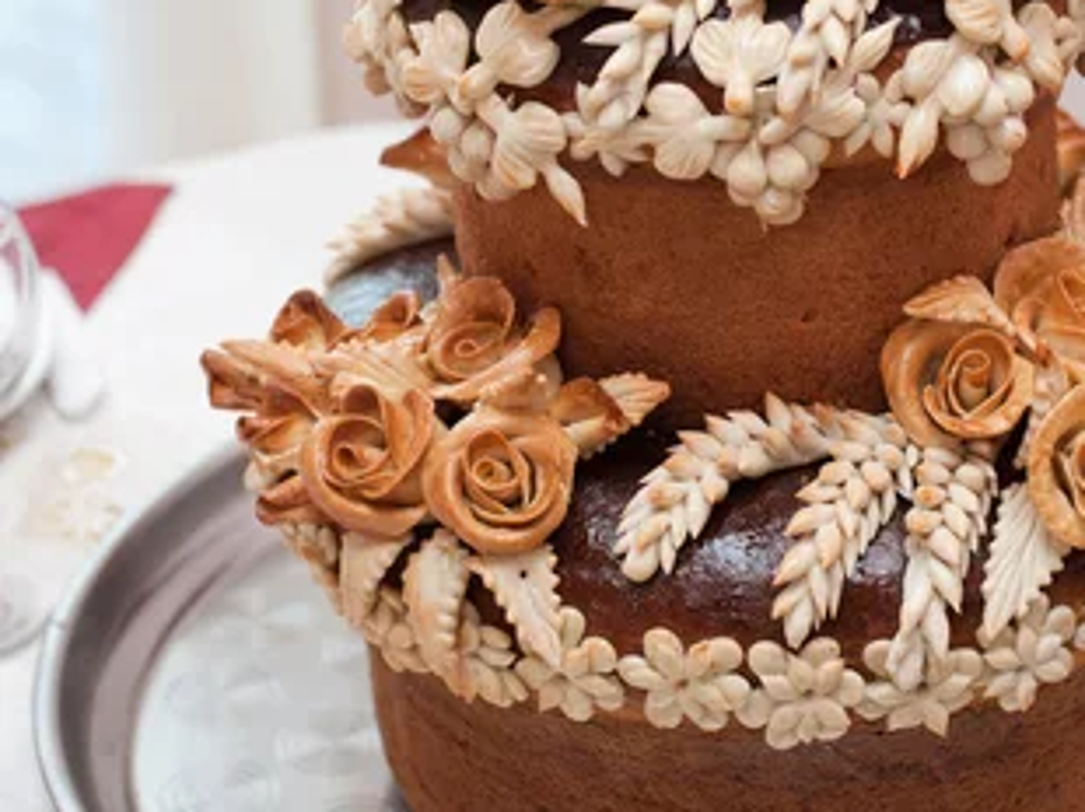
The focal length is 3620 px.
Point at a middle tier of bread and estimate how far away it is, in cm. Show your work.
Pixel: (757, 278)
Endpoints: (470, 271), (1051, 229)
Span in the image = sqrt((1051 - 470)**2 + (271 - 229)**2) = 583 px
Actual span ~ 18.3 cm
Depth = focal length * actual span / span in the image = 3620 * 18.3 / 583 = 113.6 cm
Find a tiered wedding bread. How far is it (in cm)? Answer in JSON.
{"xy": [754, 201], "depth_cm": 107.6}
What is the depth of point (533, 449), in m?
1.114
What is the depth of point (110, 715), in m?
1.282
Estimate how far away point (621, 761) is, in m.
1.133
